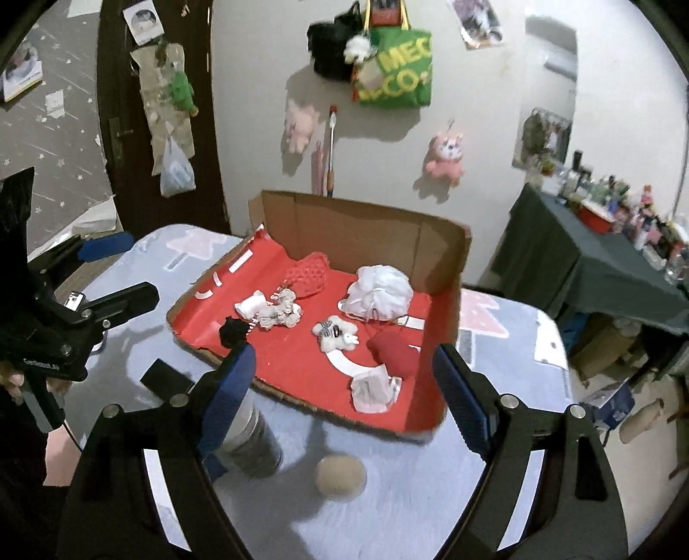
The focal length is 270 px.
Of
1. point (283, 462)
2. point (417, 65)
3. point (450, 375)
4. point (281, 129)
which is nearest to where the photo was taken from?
point (450, 375)

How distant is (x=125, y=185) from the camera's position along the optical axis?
0.935 m

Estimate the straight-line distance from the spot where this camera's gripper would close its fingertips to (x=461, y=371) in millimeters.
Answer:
61

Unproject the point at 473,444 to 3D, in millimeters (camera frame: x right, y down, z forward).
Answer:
(42, 54, 64)

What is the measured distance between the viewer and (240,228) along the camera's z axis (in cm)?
187.0

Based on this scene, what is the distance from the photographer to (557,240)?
0.665 metres

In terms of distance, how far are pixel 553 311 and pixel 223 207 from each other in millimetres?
1992

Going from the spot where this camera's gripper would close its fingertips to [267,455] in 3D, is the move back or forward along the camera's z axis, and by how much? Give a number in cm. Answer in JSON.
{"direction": "forward", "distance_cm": 5.6}

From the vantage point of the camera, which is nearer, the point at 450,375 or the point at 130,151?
the point at 450,375

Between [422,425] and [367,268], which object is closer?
[422,425]

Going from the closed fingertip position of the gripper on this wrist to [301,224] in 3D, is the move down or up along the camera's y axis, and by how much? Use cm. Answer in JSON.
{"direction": "up", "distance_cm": 12.4}

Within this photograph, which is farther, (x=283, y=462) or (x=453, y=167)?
(x=453, y=167)

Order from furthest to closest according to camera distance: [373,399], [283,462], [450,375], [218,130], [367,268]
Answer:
1. [218,130]
2. [367,268]
3. [373,399]
4. [283,462]
5. [450,375]

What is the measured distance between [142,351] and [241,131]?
59.25 inches

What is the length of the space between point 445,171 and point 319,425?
115.9cm

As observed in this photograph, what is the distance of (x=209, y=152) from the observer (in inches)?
57.10

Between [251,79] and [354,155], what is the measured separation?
78.8 cm

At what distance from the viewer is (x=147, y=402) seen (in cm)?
25.5

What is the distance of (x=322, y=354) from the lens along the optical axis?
13.28 inches

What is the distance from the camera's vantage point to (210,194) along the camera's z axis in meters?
1.590

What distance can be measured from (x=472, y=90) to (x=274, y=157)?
1.149 meters

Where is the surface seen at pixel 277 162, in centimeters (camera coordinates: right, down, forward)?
(-38.4, -67.1, 145.2)

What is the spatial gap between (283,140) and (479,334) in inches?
55.83

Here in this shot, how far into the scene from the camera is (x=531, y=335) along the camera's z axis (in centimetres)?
35.3

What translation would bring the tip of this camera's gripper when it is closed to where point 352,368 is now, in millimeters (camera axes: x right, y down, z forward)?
(12, 82, 192)

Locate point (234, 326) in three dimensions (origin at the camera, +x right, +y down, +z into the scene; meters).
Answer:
(-0.145, 0.069, 0.334)

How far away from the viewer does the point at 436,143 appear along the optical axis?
105.6 centimetres
